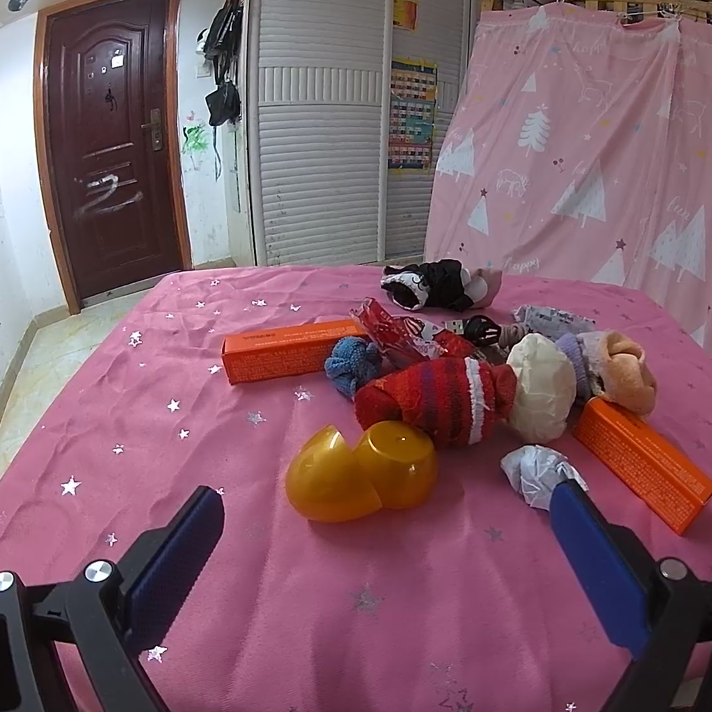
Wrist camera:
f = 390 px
the red knitted cloth tip-to-tip length: 3.0 in
the red knitted cloth grip opening: 1.6 in
straight-line distance the orange box seen at (653, 468) to the red knitted cloth seen at (453, 399): 4.5 in
